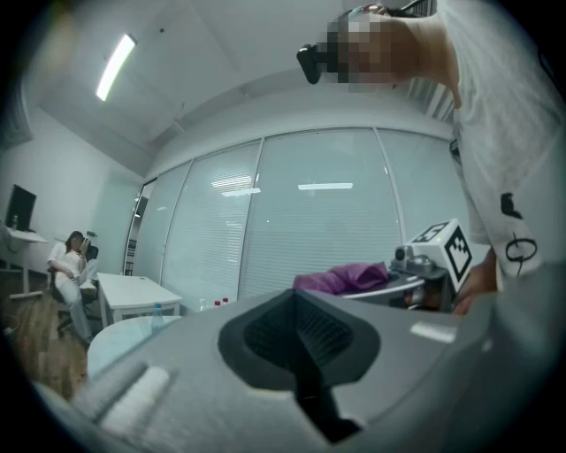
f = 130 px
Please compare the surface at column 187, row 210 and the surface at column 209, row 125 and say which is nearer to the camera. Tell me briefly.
The surface at column 187, row 210.
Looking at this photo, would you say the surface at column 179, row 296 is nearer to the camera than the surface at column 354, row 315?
no
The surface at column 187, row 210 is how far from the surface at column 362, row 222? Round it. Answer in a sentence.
It's about 171 centimetres.
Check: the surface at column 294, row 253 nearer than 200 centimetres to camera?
yes
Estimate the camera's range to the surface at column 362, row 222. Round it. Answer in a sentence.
The depth is 82 centimetres.
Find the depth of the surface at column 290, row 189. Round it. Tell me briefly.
Approximately 102 centimetres.
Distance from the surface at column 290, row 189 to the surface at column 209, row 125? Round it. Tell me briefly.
Best guess: 206 centimetres.
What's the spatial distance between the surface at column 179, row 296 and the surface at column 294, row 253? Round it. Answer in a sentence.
My estimate is 110 centimetres.
